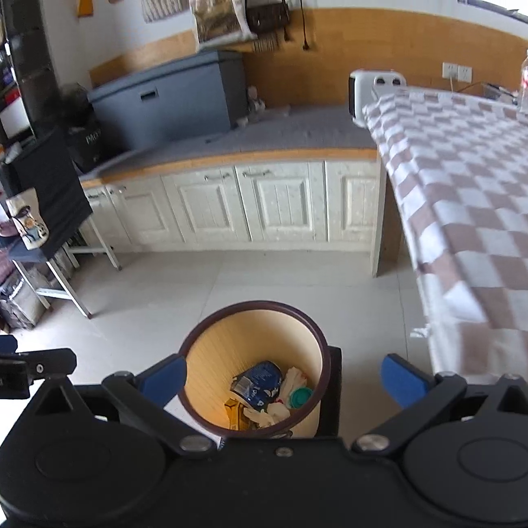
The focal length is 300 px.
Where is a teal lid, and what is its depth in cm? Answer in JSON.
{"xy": [299, 394], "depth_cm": 55.9}
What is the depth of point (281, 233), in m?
1.312
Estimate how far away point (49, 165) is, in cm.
87.1
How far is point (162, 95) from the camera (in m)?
1.058
